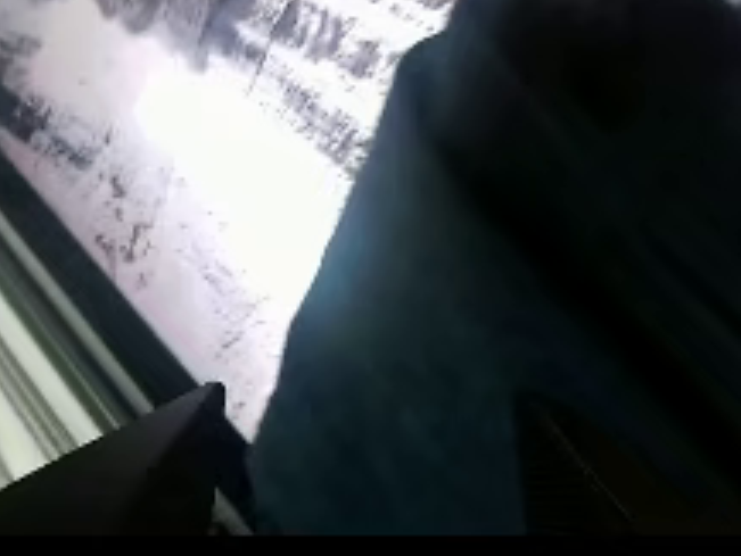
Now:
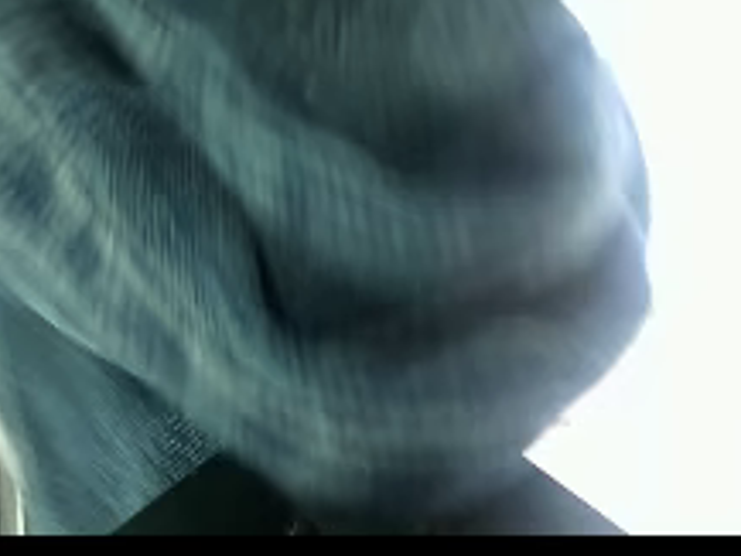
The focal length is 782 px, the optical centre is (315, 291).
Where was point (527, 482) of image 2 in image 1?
on the gripper
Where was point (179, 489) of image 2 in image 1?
on the gripper
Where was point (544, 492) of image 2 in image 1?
on the gripper
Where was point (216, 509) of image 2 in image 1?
on the gripper
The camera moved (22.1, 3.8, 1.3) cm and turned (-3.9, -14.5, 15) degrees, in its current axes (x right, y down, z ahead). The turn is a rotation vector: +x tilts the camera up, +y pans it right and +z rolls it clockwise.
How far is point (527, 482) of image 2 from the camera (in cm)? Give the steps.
Same point in image 1: it moves with the camera, so can't triangulate
Depth: about 11.6 cm
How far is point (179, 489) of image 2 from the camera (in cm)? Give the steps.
Same point in image 1: it moves with the camera, so can't triangulate
Depth: about 11.2 cm
